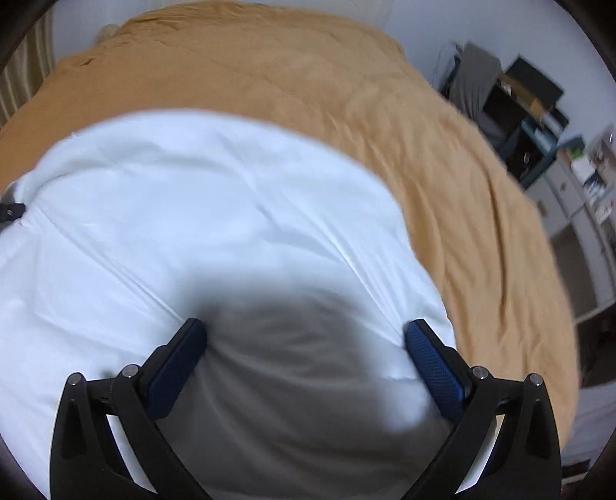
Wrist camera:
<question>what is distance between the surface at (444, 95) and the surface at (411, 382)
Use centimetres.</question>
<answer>184.5cm</answer>
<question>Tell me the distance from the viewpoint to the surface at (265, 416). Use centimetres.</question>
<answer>8.9cm</answer>
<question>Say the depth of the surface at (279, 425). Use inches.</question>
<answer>3.4in</answer>
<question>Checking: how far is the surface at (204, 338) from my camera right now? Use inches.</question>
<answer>4.2in</answer>
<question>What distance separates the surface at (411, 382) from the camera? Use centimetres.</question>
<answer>8.7cm</answer>
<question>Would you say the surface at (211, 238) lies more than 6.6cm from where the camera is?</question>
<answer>Yes</answer>
